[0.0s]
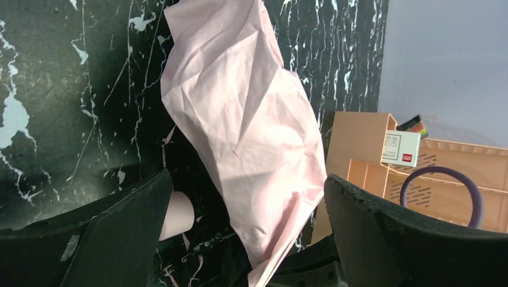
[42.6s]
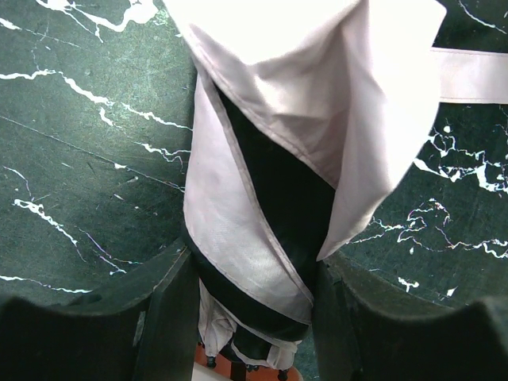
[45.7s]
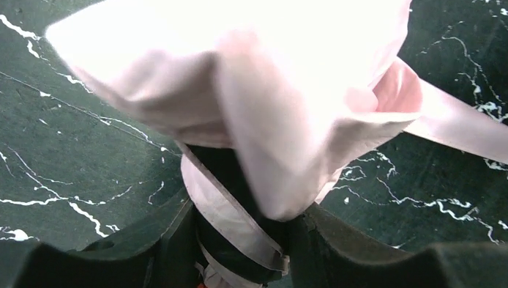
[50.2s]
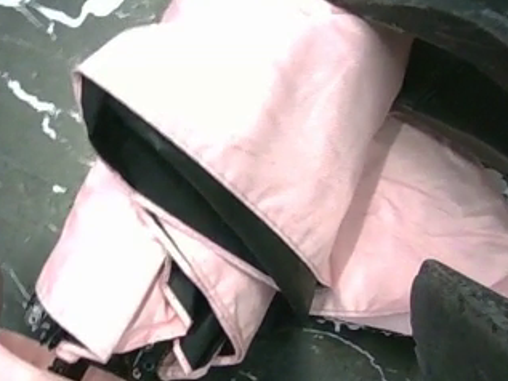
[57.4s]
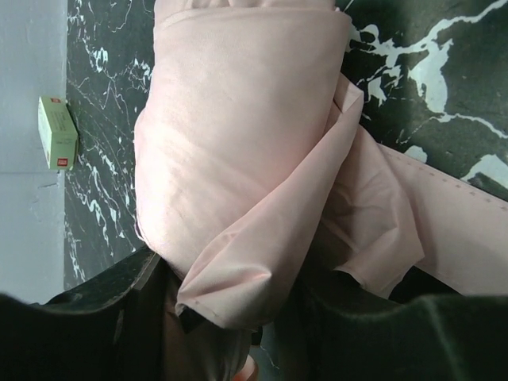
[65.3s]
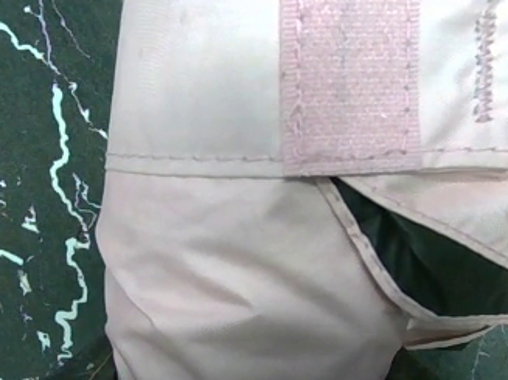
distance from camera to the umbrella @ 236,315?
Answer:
~3.9 in.
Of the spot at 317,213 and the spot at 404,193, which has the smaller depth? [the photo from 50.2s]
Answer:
The spot at 317,213.
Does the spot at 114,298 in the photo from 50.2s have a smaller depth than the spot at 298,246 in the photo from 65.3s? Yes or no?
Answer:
No.
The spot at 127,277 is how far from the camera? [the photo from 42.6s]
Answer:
~3.7 in.
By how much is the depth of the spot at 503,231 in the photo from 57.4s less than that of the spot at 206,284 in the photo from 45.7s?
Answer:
1.7 in.
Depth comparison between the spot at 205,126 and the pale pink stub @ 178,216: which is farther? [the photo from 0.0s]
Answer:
The pale pink stub @ 178,216.
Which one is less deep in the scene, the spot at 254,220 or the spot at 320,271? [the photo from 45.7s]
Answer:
The spot at 320,271.
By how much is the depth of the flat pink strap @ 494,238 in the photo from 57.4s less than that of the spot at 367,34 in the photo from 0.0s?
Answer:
17.9 in.
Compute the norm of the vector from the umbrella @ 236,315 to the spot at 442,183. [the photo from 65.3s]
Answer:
~1.4 in.
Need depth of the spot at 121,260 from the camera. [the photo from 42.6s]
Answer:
~5.7 in.
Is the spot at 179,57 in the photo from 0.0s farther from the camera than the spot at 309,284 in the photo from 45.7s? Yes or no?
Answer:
Yes.
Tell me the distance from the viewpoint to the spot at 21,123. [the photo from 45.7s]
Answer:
~5.7 in.
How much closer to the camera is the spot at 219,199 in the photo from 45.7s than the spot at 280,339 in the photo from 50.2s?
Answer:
4.4 in.
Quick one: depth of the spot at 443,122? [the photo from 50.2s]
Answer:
~7.5 in.
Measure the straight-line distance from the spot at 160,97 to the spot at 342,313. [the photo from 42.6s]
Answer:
~4.4 in.
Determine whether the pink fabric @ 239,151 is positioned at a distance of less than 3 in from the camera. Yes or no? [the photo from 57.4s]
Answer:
No.
